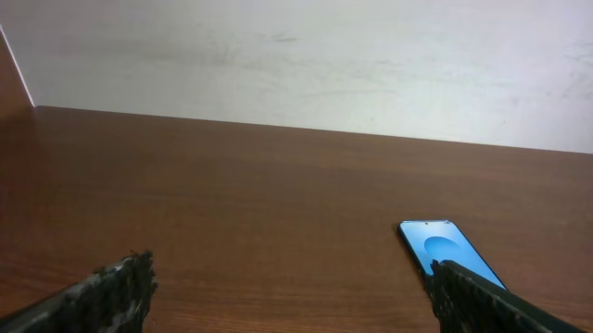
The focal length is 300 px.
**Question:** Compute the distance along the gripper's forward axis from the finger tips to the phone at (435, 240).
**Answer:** That'd be 20.4 cm.

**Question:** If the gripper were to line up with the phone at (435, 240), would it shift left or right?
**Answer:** Going by the photo, right.

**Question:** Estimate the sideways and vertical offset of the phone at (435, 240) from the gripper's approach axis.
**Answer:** It's 16.2 cm right and 15.8 cm down in the gripper's frame.

